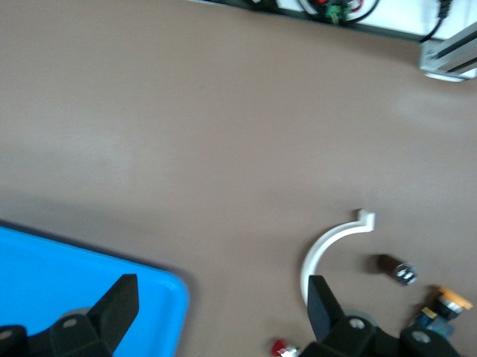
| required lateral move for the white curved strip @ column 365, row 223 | right |
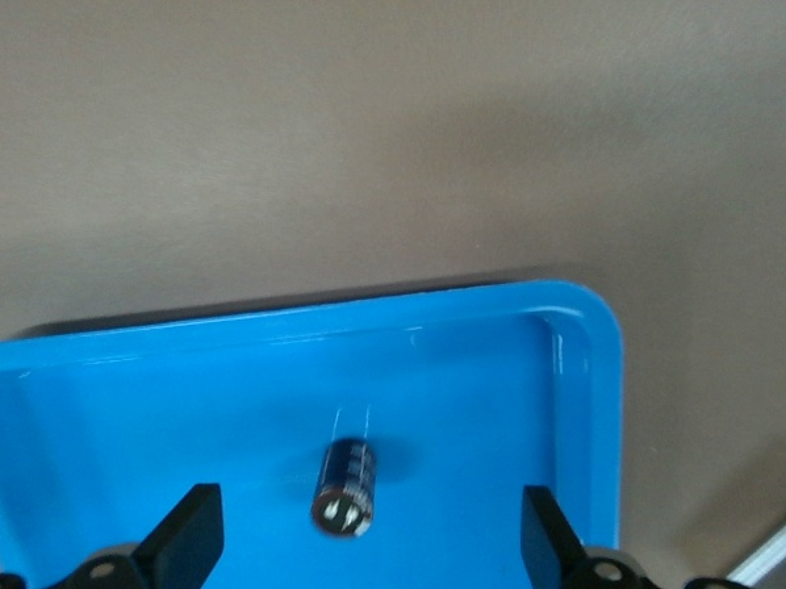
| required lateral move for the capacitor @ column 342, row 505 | left |
